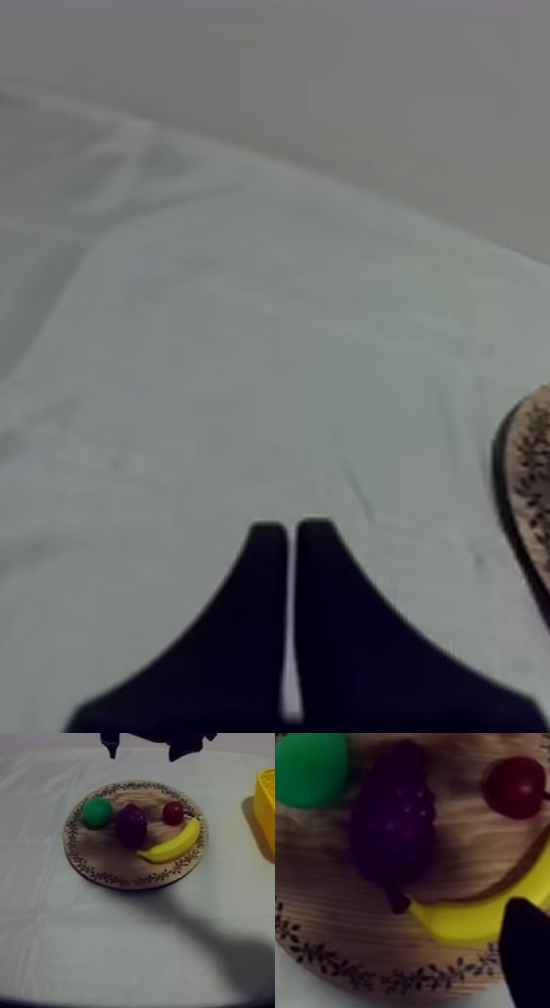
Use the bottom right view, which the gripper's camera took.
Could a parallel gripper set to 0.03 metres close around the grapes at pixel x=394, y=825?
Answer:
No
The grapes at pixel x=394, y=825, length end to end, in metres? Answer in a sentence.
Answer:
In the real world, the longest dimension of the grapes at pixel x=394, y=825 is about 0.121 metres.
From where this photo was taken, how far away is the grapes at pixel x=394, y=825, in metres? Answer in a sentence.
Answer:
The camera sees the grapes at pixel x=394, y=825 at a depth of 0.311 metres.
